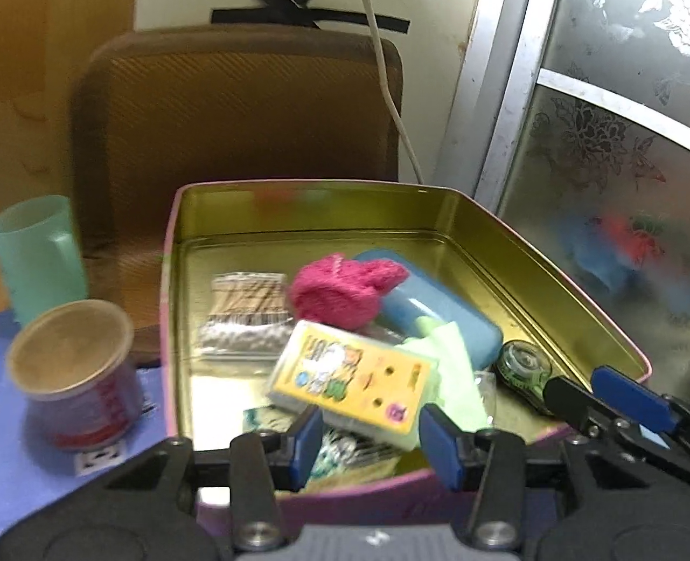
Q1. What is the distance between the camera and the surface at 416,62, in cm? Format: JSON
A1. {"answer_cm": 46.2}

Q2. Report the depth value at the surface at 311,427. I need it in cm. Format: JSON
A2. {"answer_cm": 11.3}

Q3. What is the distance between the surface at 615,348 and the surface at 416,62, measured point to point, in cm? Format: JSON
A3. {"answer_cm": 41.2}

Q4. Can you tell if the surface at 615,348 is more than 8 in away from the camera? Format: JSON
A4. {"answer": true}

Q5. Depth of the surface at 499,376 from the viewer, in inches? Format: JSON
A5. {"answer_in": 11.2}

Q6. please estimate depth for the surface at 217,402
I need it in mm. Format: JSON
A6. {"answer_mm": 234}

